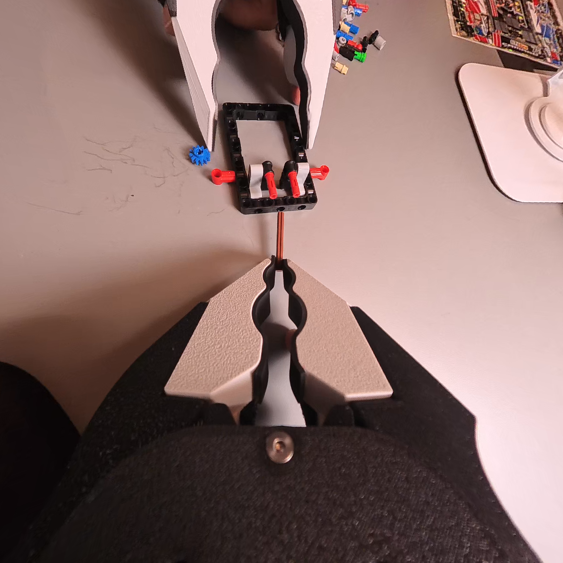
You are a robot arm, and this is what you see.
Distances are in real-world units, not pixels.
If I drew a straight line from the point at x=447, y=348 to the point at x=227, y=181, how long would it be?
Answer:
roughly 20.1 cm
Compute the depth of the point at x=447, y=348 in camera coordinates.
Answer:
roughly 17.5 cm
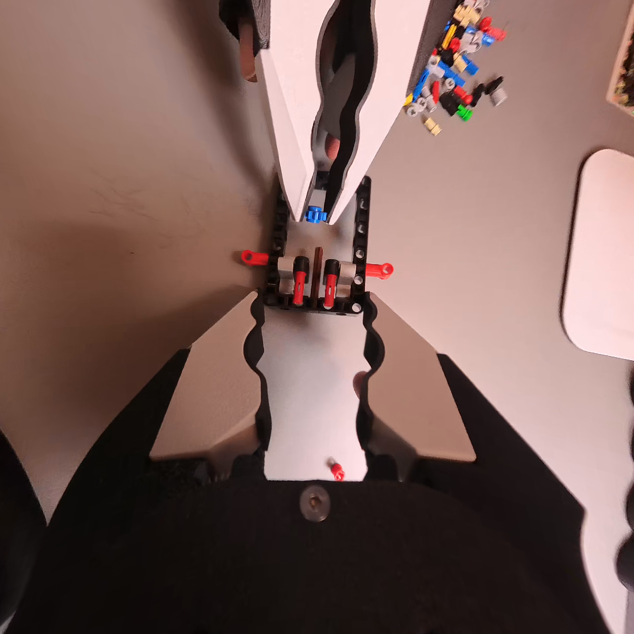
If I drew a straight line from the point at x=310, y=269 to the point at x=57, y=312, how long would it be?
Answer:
roughly 14.3 cm
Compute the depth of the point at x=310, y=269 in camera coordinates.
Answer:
roughly 17.1 cm
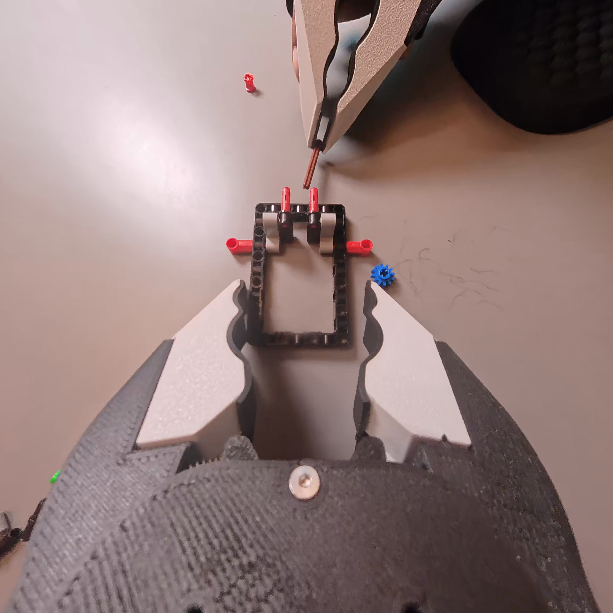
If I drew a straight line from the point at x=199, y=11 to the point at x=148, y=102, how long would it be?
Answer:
roughly 10.3 cm
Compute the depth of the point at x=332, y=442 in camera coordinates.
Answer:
roughly 13.4 cm
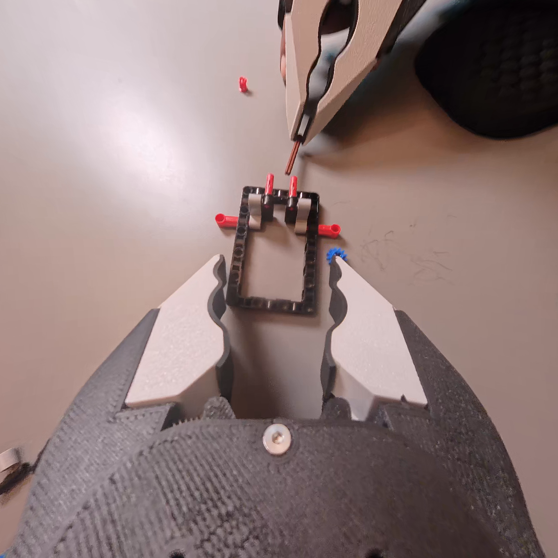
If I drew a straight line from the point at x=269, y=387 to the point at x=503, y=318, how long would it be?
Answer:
roughly 16.2 cm
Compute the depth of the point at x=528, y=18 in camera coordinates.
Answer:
roughly 21.3 cm
